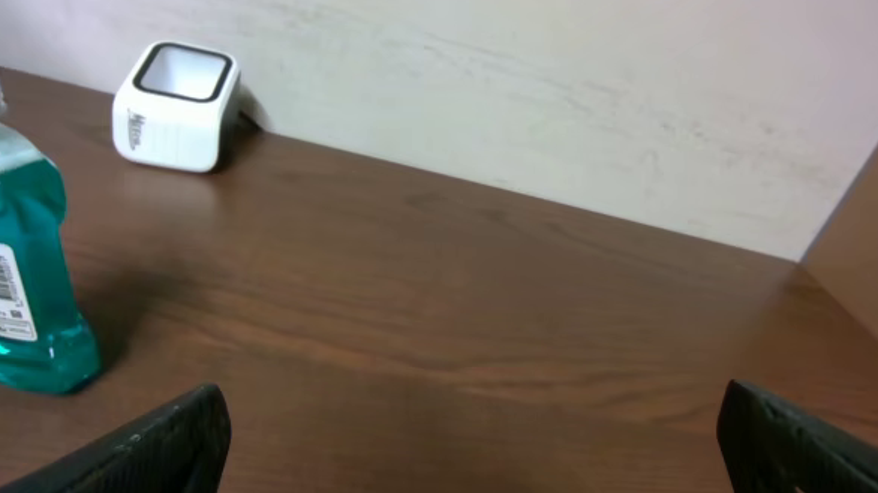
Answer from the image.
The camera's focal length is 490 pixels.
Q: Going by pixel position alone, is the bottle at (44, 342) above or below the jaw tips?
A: The bottle at (44, 342) appears above the jaw tips in the photo.
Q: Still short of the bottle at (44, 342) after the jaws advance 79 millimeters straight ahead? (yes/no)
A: Yes.
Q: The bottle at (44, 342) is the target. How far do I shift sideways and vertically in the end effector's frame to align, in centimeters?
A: Move 19.6 centimeters left and 6.0 centimeters down.
